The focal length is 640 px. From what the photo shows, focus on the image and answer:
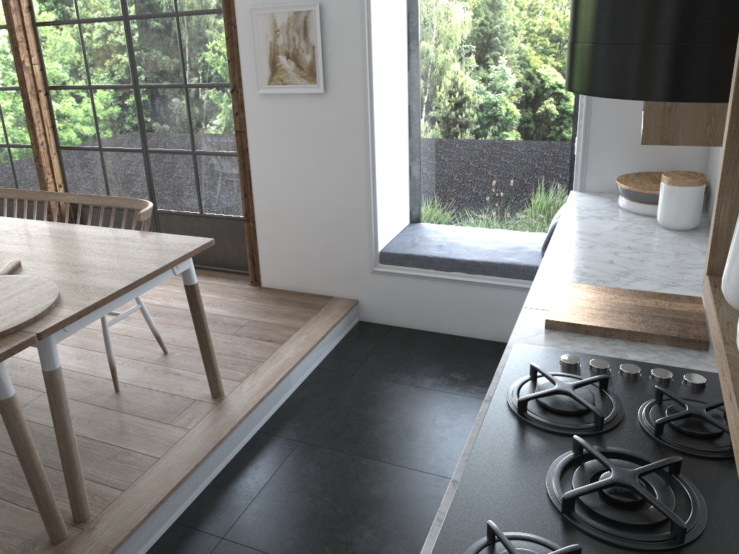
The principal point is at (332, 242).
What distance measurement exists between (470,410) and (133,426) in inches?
59.5

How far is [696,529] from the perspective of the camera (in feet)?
3.48

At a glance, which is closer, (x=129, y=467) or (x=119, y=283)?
(x=119, y=283)

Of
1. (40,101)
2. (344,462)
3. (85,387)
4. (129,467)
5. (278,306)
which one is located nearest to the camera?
(129,467)

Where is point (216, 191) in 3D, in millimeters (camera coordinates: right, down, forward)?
(-773, -342, 4249)

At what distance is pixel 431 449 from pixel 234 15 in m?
2.55

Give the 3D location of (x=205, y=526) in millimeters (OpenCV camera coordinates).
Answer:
(-468, 1049, 2360)

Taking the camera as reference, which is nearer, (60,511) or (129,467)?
(60,511)

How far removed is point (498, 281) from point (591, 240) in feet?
3.40

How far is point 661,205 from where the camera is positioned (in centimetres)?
252

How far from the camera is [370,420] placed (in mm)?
2932

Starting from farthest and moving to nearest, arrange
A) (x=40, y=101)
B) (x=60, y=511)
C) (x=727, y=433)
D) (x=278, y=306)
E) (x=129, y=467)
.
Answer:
(x=40, y=101) > (x=278, y=306) > (x=129, y=467) > (x=60, y=511) > (x=727, y=433)

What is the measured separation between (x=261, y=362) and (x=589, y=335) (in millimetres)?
1846

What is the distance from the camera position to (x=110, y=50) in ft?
13.9

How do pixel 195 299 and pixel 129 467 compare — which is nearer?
pixel 129 467

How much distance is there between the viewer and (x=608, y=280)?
2081mm

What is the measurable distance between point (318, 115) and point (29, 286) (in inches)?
73.8

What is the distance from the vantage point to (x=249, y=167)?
390cm

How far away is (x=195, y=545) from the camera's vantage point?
2272mm

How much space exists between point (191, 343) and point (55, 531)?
1410 millimetres

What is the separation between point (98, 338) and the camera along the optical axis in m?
3.57

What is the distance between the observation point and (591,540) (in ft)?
3.47

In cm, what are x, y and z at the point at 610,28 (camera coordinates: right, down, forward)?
(37, -28, 84)
